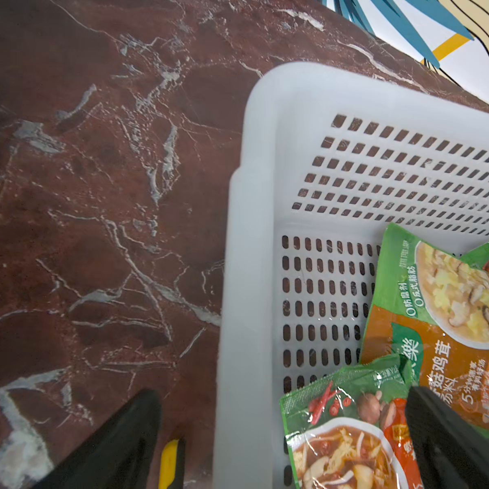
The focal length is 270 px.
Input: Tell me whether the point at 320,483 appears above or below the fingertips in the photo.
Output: Below
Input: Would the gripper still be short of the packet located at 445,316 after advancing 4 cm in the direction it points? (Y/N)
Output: Y
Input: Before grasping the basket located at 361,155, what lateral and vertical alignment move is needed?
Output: 4.9 cm to the right; 5.6 cm up
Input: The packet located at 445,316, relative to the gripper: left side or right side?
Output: Right
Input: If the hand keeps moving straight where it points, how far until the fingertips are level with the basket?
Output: ~11.5 cm
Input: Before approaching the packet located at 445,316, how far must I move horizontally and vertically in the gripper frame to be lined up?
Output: 12.7 cm to the right; 5.7 cm down
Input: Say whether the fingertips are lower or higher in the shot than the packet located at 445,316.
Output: Lower
